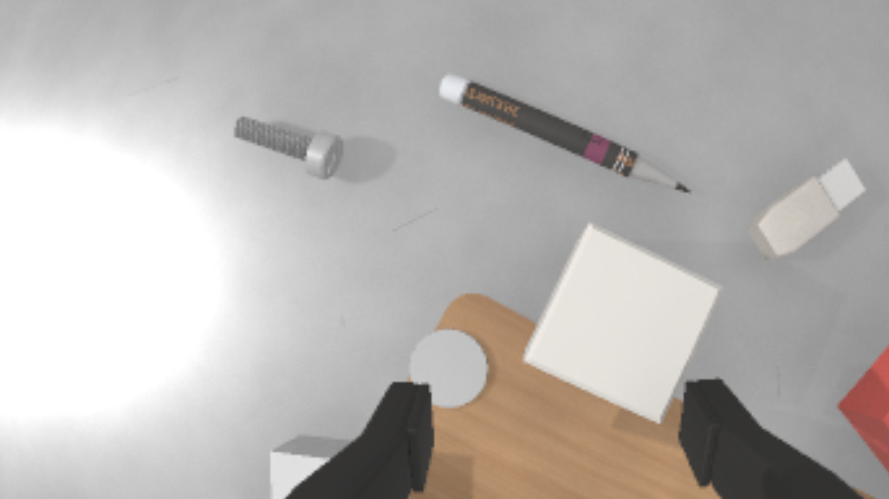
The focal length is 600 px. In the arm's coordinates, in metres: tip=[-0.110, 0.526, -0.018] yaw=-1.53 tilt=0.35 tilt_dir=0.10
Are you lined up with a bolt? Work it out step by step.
Bolt: at (315, 152)
Where the gripper would land: (551, 389)
Offset right in the picture: about -0.074 m
Offset up in the picture: about 0.074 m
Picture right, in the arm's axes = (cos(yaw), sin(yaw)) = (cos(-1.53), sin(-1.53)) = (0.041, -0.999)
Picture up, in the arm's axes = (-sin(yaw), cos(yaw)) = (0.999, 0.041)
Move = offset right * picture right + offset up * picture up = -0.074 * (0.041, -0.999) + 0.074 * (0.999, 0.041) = (0.071, 0.077) m
Goal = tip + move = (-0.110, 0.526) + (0.071, 0.077) = (-0.039, 0.603) m
Length of the move = sqrt(0.071^2 + 0.077^2) = 0.105 m
Lined up (within 0.02 m)? 0.105 >= 0.02, so no
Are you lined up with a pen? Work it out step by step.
Pen: at (552, 131)
Where the gripper would land: (551, 389)
Offset right in the picture: about 0.000 m
Offset up in the picture: about 0.081 m
Picture right, in the arm's axes = (cos(yaw), sin(yaw)) = (cos(-1.53), sin(-1.53)) = (0.041, -0.999)
Picture up, in the arm's axes = (-sin(yaw), cos(yaw)) = (0.999, 0.041)
Move = offset right * picture right + offset up * picture up = 0.000 * (0.041, -0.999) + 0.081 * (0.999, 0.041) = (0.081, 0.003) m
Goal = tip + move = (-0.110, 0.526) + (0.081, 0.003) = (-0.029, 0.529) m
Length of the move = sqrt(0.081^2 + 0.003^2) = 0.081 m
Lined up (within 0.02 m)? 0.081 >= 0.02, so no
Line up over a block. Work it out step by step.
Block: at (622, 323)
Where the gripper would land: (551, 389)
Offset right in the picture: about 0.016 m
Offset up in the picture: about 0.022 m
Picture right, in the arm's axes = (cos(yaw), sin(yaw)) = (cos(-1.53), sin(-1.53)) = (0.041, -0.999)
Picture up, in the arm's axes = (-sin(yaw), cos(yaw)) = (0.999, 0.041)
Move = offset right * picture right + offset up * picture up = 0.016 * (0.041, -0.999) + 0.022 * (0.999, 0.041) = (0.023, -0.015) m
Goal = tip + move = (-0.110, 0.526) + (0.023, -0.015) = (-0.087, 0.511) m
Length of the move = sqrt(0.023^2 + (-0.015)^2) = 0.027 m
Lined up already (within 0.02 m)? 0.027 >= 0.02, so no
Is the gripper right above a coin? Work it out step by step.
Coin: at (450, 367)
Where the gripper would land: (551, 389)
Offset right in the picture: about -0.032 m
Offset up in the picture: about 0.007 m
Picture right, in the arm's axes = (cos(yaw), sin(yaw)) = (cos(-1.53), sin(-1.53)) = (0.041, -0.999)
Picture up, in the arm's axes = (-sin(yaw), cos(yaw)) = (0.999, 0.041)
Move = offset right * picture right + offset up * picture up = -0.032 * (0.041, -0.999) + 0.007 * (0.999, 0.041) = (0.006, 0.032) m
Goal = tip + move = (-0.110, 0.526) + (0.006, 0.032) = (-0.104, 0.558) m
Length of the move = sqrt(0.006^2 + 0.032^2) = 0.033 m
Lined up (within 0.02 m)? 0.033 >= 0.02, so no
